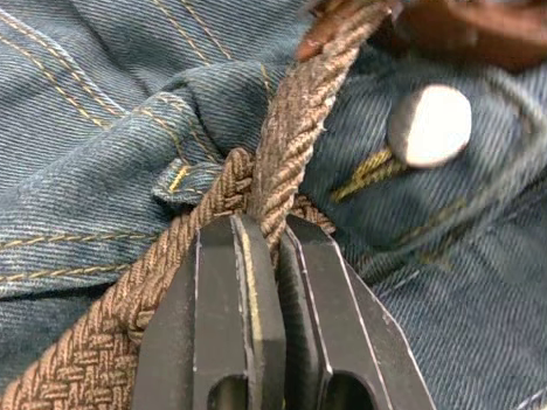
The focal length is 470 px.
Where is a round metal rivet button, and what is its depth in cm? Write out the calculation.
Position in the image: (430, 123)
Opposite edges: (390, 147), (470, 107)
Size in pixels = sqrt((470 - 390)**2 + (147 - 107)**2) = 89 px
True size ~ 1.7 cm
Distance from the camera = focal length * true size / size in pixels = 470 * 1.7 / 89 = 9.0 cm
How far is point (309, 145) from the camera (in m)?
0.080
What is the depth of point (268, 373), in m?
0.062
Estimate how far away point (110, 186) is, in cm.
10.6
